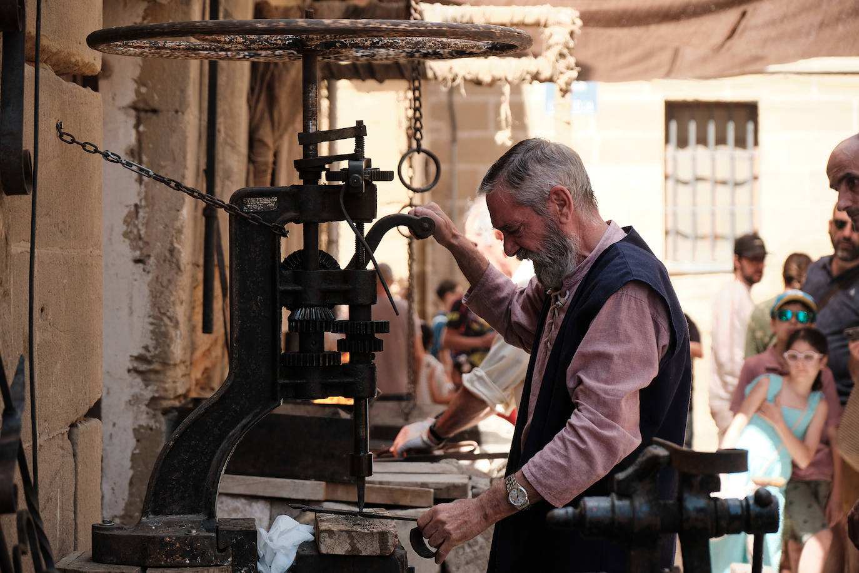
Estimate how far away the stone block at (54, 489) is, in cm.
237.5
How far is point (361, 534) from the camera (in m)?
2.213
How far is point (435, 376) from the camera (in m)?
6.922
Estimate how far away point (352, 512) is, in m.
2.396
